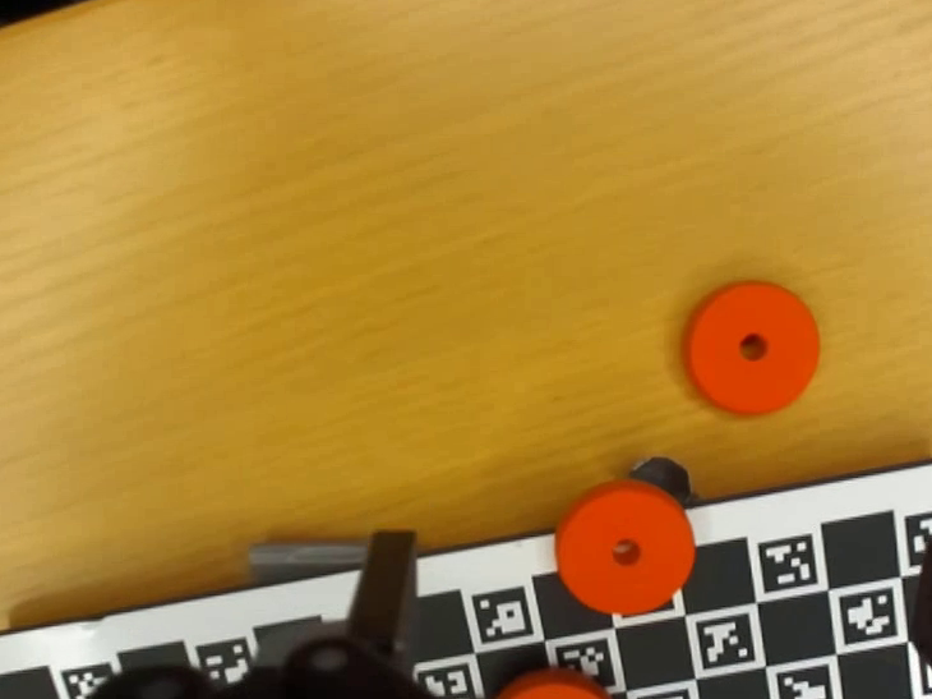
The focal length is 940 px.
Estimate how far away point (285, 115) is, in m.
0.260
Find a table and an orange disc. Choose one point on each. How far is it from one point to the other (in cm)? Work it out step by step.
Table: at (248, 291), depth ≈ 26.9 cm
Orange disc: at (752, 349), depth ≈ 26.6 cm
Offset in the image plane ≈ 14.5 cm
Depth offset = 26.9 - 26.6 = 0.3 cm
Straight-line distance = √(offset in the image plane² + depth offset²) = √(14.5² + 0.3²) = 14.5 cm
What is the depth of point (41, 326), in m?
0.272
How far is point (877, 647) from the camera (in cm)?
26.4
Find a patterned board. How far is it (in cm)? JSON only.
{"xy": [778, 622], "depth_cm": 26.3}
